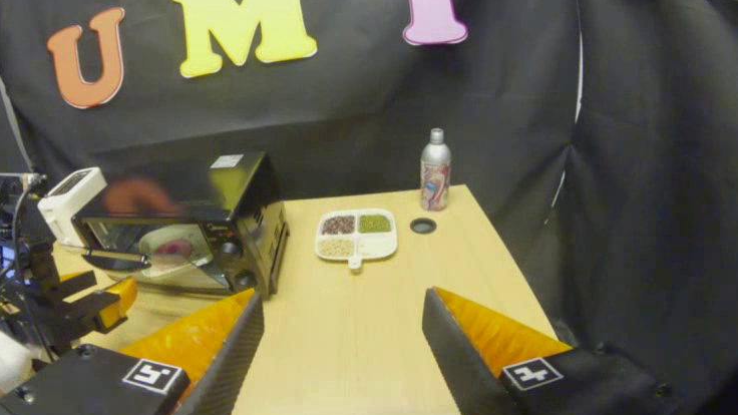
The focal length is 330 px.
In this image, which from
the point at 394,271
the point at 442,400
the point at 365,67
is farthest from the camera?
the point at 365,67

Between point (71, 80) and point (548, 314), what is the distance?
185.6cm

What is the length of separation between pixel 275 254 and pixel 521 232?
0.86 metres

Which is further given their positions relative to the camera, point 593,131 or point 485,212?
point 485,212

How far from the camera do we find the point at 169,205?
418 millimetres

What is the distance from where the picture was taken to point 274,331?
438 millimetres

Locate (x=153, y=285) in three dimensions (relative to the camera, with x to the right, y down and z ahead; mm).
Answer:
(-394, 180, 488)

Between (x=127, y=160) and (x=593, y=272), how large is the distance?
4.824 ft

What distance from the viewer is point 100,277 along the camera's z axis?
0.52m

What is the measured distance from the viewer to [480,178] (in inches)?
35.64

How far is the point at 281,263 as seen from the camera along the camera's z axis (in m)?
0.58

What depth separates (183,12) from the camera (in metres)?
0.56

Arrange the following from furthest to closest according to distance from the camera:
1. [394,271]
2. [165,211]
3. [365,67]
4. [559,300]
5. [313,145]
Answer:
[559,300] → [313,145] → [365,67] → [394,271] → [165,211]

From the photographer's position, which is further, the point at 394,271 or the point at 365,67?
the point at 365,67

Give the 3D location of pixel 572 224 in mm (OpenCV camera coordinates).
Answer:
(658, 80, 889)

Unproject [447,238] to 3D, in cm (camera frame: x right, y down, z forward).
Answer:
(15.4, 7.0, 61.5)

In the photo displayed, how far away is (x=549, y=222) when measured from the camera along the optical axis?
3.285ft

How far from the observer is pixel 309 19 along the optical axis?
62.8 cm

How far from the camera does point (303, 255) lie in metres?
0.60

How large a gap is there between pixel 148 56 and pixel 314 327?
82.7 centimetres

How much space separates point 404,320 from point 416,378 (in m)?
0.11

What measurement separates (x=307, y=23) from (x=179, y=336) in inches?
30.40

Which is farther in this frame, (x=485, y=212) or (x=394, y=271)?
(x=485, y=212)
